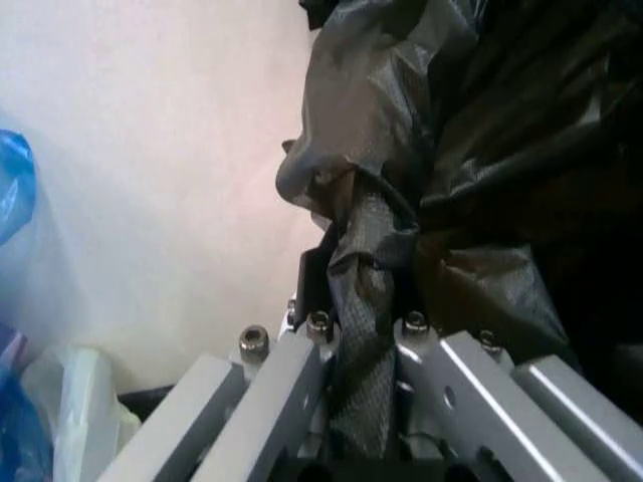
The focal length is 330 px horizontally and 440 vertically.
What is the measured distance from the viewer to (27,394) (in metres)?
0.386

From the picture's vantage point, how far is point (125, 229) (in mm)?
371

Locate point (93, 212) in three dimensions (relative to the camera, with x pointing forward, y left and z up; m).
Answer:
(0.357, 0.250, 0.025)

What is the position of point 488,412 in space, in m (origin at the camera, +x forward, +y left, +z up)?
(0.066, -0.034, -0.026)

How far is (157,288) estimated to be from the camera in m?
0.413

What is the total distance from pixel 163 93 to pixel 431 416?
0.323 metres

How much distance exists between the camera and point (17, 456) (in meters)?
0.329

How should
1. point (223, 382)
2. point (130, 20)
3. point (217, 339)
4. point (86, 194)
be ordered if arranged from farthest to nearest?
point (217, 339), point (86, 194), point (130, 20), point (223, 382)

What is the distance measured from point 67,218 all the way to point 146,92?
0.491ft

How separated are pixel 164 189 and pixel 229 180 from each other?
71 millimetres

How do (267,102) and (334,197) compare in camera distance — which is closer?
(334,197)

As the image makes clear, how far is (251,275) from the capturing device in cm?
42.3

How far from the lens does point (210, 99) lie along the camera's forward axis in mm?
321

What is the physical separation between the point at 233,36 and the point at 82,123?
16.3 cm

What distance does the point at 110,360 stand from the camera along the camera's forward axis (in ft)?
1.489

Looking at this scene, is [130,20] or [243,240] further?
[243,240]

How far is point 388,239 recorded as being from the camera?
0.106m

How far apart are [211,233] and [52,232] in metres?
0.173

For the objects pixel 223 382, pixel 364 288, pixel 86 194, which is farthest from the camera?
pixel 86 194

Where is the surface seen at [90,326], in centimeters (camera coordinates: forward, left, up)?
(42.5, 30.2, -8.4)

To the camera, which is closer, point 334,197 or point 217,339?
point 334,197

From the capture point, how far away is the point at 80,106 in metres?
0.308

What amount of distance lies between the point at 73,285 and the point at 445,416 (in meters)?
0.457
